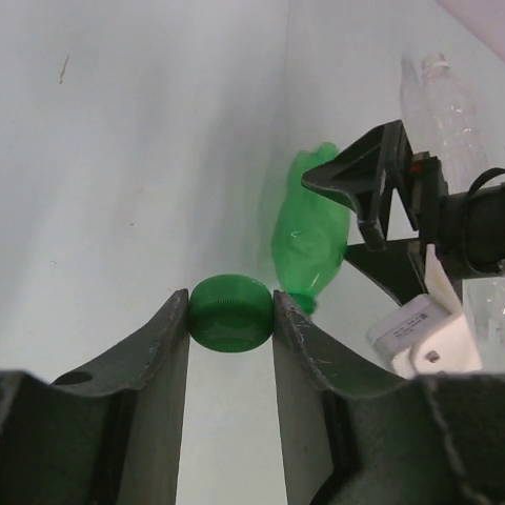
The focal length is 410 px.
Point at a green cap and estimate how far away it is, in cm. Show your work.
Position in the image: (229, 320)
Opposite edges: (230, 275), (230, 351)
Apparent span = 351 - 275 = 76 px
Physical span ~ 2.7 cm
Distance from the camera = focal length * physical span / apparent span = 410 * 2.7 / 76 = 14.6 cm
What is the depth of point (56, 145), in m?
0.28
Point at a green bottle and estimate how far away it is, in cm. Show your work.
Position in the image: (309, 239)
Opposite edges: (278, 218), (347, 236)
Apparent span = sqrt((347 - 278)**2 + (236 - 218)**2) = 71 px
Physical span ~ 6.0 cm
Distance from the camera = focal length * physical span / apparent span = 410 * 6.0 / 71 = 34.6 cm
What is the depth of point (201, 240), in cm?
32.4
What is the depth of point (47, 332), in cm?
25.6
